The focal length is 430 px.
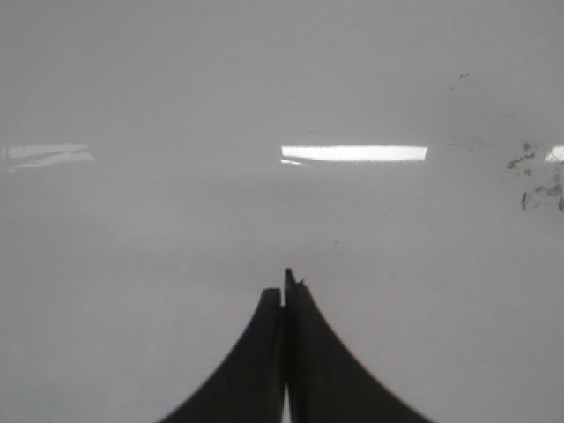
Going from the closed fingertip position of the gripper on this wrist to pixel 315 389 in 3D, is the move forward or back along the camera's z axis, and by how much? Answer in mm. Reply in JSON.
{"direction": "back", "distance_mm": 47}

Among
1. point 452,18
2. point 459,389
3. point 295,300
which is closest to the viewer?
point 295,300

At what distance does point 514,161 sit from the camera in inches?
14.55

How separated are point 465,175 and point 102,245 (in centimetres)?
33.2

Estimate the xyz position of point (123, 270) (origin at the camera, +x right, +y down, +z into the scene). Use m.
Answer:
(-0.145, 0.064, 0.407)

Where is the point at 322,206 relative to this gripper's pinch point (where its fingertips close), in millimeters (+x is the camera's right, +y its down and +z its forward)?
(36, -27, 270)

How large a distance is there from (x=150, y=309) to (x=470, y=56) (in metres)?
0.361

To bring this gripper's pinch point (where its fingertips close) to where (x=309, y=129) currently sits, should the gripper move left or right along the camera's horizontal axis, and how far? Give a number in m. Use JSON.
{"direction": "right", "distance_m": 0.024}

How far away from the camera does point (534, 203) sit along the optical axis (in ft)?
1.217

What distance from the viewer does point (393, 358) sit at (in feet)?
1.290

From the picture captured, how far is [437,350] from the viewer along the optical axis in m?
0.388

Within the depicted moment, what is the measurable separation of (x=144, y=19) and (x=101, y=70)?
0.059 metres

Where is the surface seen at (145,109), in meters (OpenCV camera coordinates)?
(-0.120, -0.082, 0.392)

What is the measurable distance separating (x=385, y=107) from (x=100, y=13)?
26.4 cm

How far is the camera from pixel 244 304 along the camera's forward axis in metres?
0.401

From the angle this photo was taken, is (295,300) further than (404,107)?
No

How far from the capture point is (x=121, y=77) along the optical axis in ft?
1.283

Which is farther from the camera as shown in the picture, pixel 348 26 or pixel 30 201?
pixel 30 201

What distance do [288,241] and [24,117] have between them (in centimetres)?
26.7

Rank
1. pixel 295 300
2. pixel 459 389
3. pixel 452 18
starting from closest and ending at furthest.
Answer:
1. pixel 295 300
2. pixel 452 18
3. pixel 459 389

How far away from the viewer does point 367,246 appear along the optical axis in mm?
386

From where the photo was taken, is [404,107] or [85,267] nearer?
[404,107]

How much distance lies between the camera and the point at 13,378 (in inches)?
16.73

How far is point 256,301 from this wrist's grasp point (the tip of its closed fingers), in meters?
0.291

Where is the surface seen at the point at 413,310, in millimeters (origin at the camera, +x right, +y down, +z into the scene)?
(119, 97, 387)

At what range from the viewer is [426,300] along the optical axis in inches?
15.17

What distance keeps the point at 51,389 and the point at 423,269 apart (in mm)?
370
